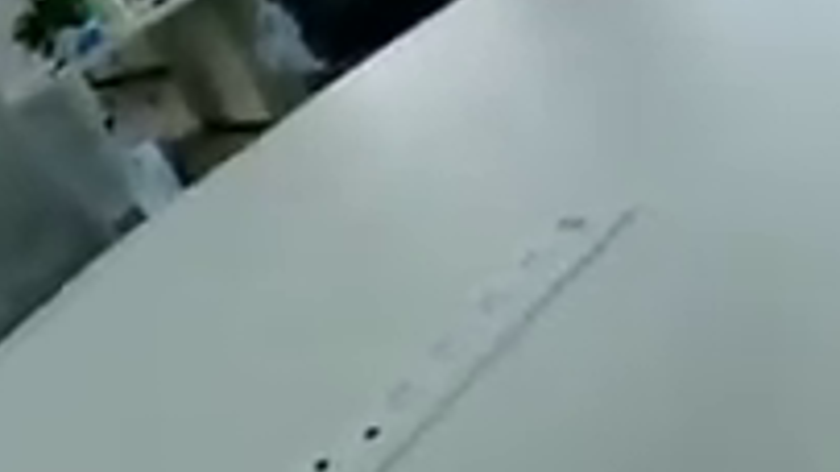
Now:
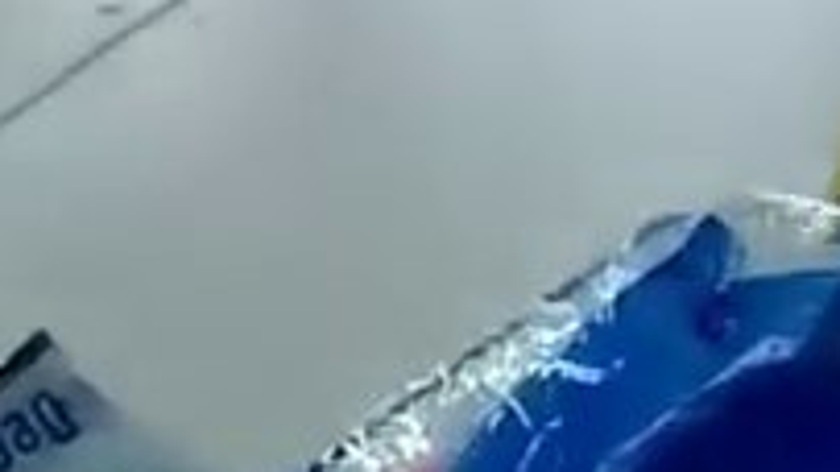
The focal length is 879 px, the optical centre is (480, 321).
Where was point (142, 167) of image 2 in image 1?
[673, 380]
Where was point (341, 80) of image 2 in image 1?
[815, 293]
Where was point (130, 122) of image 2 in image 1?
[642, 337]
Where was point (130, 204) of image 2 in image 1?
[674, 415]
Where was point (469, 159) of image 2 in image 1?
out of view
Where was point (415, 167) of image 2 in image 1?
out of view
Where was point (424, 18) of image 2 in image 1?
out of view
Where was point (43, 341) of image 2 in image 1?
out of view
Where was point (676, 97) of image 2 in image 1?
out of view
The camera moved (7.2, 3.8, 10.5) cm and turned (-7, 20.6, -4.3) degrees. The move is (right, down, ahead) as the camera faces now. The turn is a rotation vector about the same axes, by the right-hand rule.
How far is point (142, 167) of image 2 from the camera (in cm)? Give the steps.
In image 1: (673, 380)
Lens distortion: too large to triangulate
Depth by eye ≈ 32.2 cm
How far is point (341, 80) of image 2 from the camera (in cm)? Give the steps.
In image 1: (815, 293)
Lens distortion: too large to triangulate
Depth by eye ≈ 35.2 cm
